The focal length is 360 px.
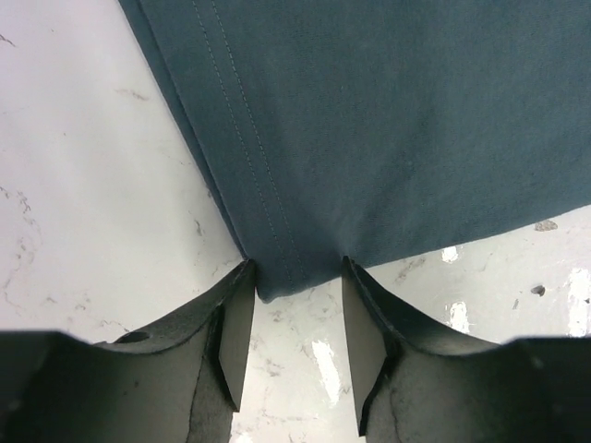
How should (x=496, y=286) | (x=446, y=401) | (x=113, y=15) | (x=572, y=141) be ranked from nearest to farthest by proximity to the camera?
(x=446, y=401) < (x=113, y=15) < (x=572, y=141) < (x=496, y=286)

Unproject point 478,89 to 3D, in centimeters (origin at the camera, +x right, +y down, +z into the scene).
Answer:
(6.6, -5.0, 13.3)

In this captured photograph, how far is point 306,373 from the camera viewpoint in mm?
182

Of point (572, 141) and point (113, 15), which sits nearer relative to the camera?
point (113, 15)

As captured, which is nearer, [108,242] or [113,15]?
[113,15]

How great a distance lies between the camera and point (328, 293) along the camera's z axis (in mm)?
165

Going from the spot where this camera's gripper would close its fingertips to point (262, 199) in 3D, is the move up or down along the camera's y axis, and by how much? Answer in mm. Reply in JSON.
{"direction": "up", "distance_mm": 28}

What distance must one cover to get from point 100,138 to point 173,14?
52 millimetres

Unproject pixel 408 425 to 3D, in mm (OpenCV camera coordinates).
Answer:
(19, 35, 62)

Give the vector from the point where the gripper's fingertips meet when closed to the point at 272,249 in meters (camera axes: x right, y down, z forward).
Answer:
(-0.010, -0.007, 0.002)

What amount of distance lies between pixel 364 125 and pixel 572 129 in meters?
0.082

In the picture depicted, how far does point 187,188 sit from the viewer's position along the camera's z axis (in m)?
0.143

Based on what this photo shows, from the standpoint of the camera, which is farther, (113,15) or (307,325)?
(307,325)

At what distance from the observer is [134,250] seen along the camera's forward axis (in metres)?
0.152

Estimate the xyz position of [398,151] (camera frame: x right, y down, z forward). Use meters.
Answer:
(0.038, -0.028, 0.140)

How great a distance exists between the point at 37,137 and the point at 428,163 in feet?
0.488

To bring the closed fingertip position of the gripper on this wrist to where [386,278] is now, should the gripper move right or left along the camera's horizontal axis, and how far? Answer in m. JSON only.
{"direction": "right", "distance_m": 0.040}

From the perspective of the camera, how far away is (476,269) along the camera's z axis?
0.163 m

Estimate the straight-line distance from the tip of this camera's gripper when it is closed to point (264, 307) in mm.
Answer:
31

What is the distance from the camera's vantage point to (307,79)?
0.129 metres

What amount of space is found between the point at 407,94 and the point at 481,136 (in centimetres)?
3.4

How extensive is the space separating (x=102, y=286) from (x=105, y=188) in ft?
0.151

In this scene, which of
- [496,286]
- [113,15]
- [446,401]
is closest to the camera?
[446,401]

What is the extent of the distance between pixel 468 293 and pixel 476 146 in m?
0.070

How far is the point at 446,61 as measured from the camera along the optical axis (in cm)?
12.9

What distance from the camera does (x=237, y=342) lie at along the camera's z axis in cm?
10.3

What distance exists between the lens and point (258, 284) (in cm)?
15.7
